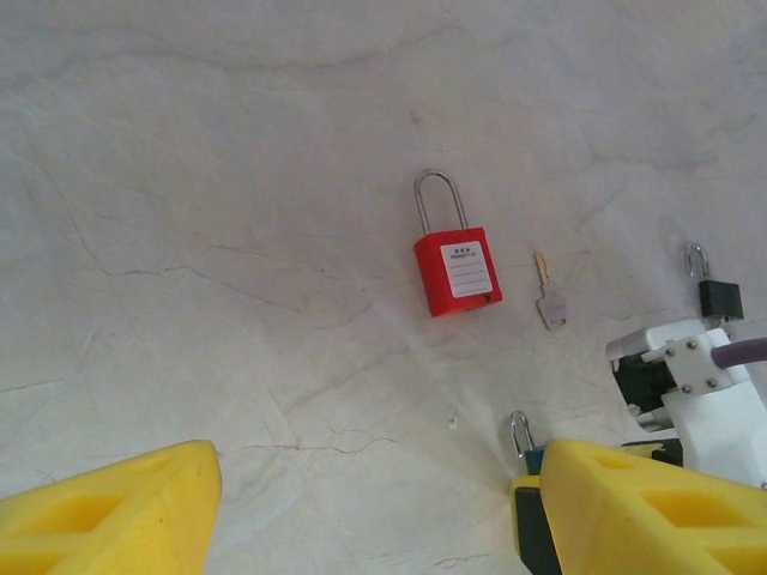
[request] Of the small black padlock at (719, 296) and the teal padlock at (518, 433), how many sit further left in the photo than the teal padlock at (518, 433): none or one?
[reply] None
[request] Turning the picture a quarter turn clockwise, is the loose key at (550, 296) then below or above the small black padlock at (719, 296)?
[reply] Above
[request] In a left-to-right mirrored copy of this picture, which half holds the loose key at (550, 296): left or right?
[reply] Left
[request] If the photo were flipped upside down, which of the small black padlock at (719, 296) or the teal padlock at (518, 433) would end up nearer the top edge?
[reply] The teal padlock
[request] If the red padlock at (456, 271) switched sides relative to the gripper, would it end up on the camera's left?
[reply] Yes
